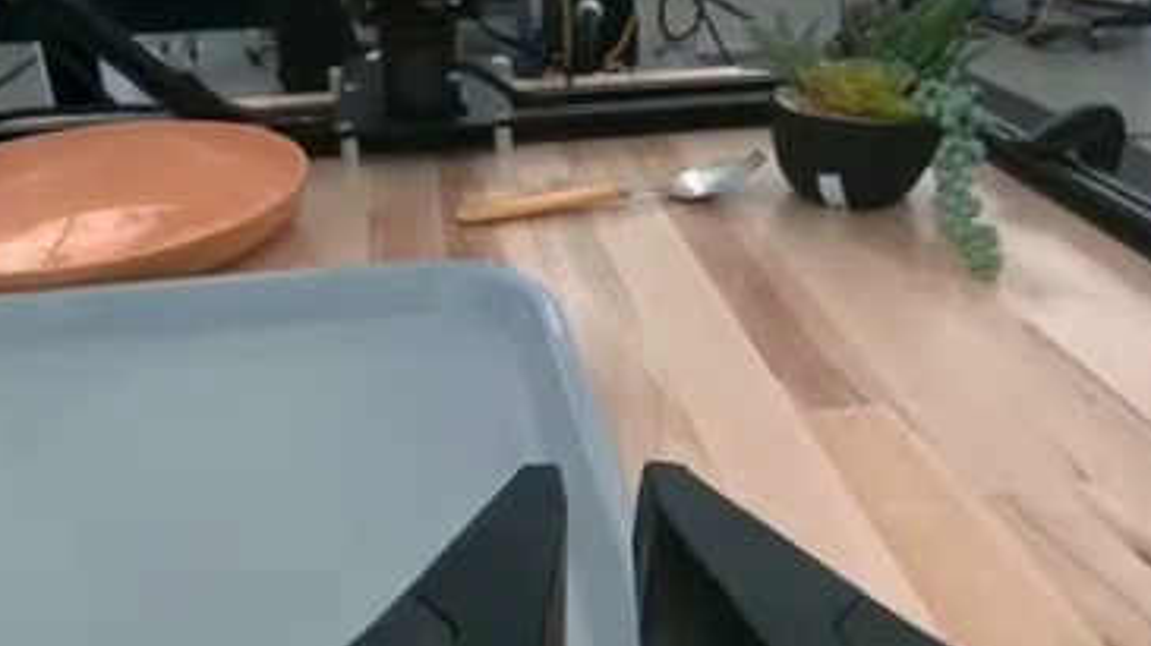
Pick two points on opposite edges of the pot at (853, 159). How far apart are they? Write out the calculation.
Actual size ≈ 8.5 cm
Edges: (774, 140), (922, 172)
Size in pixels = √((922 - 774)² + (172 - 140)²) = 151 px
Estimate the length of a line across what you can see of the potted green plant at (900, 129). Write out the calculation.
Actual size ≈ 11.3 cm
Edges: (775, 141), (979, 122)
Size in pixels = √((979 - 775)² + (141 - 122)²) = 205 px
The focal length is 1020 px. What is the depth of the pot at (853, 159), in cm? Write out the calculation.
Distance from the camera = focal length · actual size / size in pixels = 1020 · 8.5 / 151 = 57.4 cm
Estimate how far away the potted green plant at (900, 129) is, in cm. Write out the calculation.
Distance from the camera = focal length · actual size / size in pixels = 1020 · 11.3 / 205 = 56.2 cm
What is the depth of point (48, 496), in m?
0.376
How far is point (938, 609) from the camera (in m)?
0.313
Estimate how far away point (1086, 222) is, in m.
0.570
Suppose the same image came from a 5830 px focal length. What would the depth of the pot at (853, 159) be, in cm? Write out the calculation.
Distance from the camera = focal length · actual size / size in pixels = 5830 · 8.5 / 151 = 328.2 cm
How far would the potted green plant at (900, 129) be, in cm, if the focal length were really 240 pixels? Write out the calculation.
Distance from the camera = focal length · actual size / size in pixels = 240 · 11.3 / 205 = 13.2 cm
